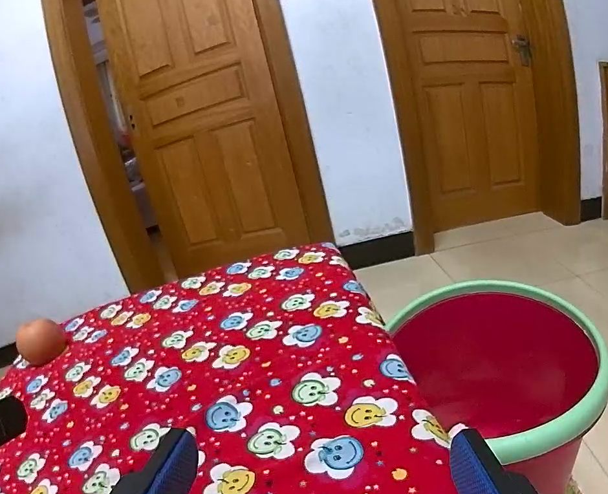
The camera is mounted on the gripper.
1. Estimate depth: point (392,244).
Point (392,244) sits 69.5in from the camera.
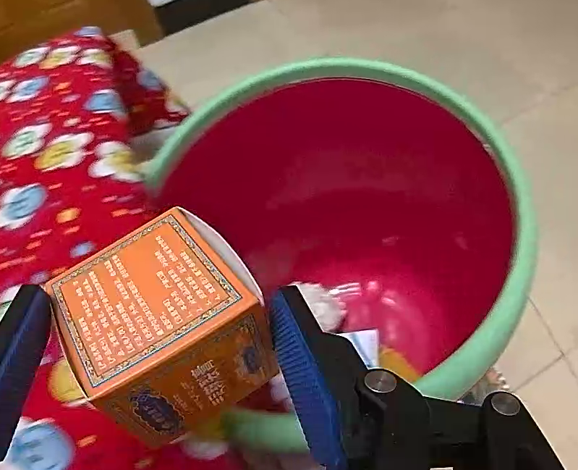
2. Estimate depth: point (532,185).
Point (532,185) sits 33.2in from the camera.
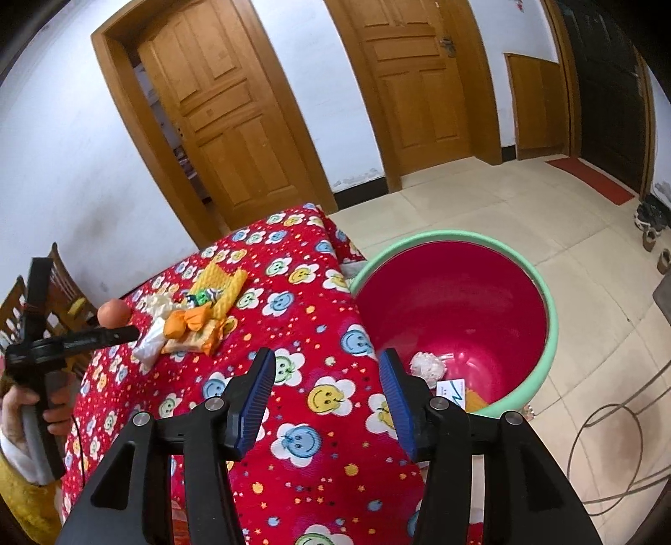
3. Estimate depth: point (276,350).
Point (276,350) sits 9.2in from the camera.
